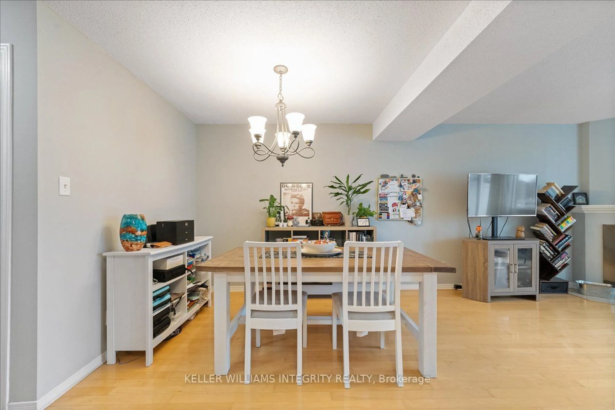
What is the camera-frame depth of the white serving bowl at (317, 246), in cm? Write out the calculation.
Opposite edges: (302, 245), (336, 245)
Real size parallel to the image plane ≈ 28.7 cm
Size in the image = 336 − 302 = 34 px
Focal length ≈ 290 px
Distance = focal length × real size / size in the image = 290 × 28.7 / 34 = 244.8 cm
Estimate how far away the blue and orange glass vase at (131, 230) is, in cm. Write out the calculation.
Opposite edges: (133, 214), (133, 251)
Real size parallel to the image plane ≈ 28.7 cm
Size in the image = 251 − 214 = 37 px
Distance = focal length × real size / size in the image = 290 × 28.7 / 37 = 224.9 cm
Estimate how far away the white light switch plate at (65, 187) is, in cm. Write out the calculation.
Opposite edges: (64, 176), (64, 196)
Real size parallel to the image plane ≈ 12.6 cm
Size in the image = 196 − 176 = 20 px
Distance = focal length × real size / size in the image = 290 × 12.6 / 20 = 182.7 cm
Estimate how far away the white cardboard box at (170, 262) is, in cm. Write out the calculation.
Opposite edges: (152, 267), (184, 259)
Real size parallel to the image plane ≈ 28.9 cm
Size in the image = √((184 − 152)² + (267 − 259)²) = 33 px
Distance = focal length × real size / size in the image = 290 × 28.9 / 33 = 254.0 cm
